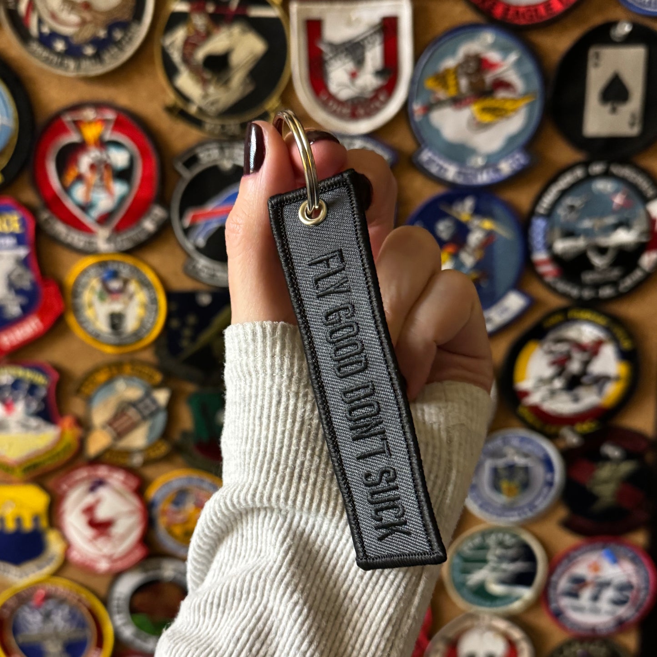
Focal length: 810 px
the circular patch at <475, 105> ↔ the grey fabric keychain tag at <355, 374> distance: 23.5 centimeters.
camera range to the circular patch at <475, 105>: 45.5 centimeters.
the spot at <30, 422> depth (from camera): 50.2 centimeters.
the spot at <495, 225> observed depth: 47.6 centimeters.
